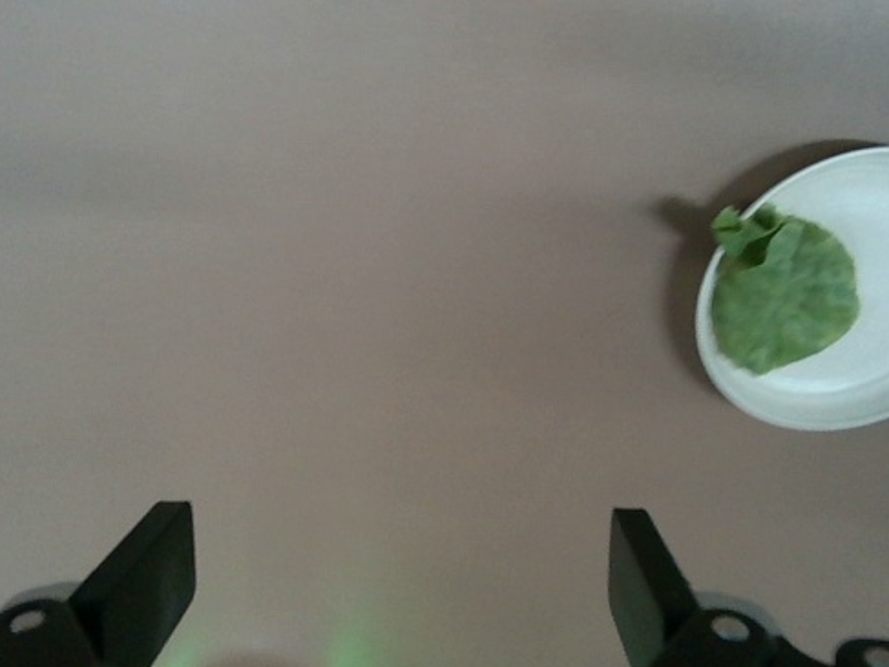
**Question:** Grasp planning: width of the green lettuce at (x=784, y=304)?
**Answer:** About 9.3 centimetres.

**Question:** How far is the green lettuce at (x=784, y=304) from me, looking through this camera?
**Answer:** About 46.3 centimetres.

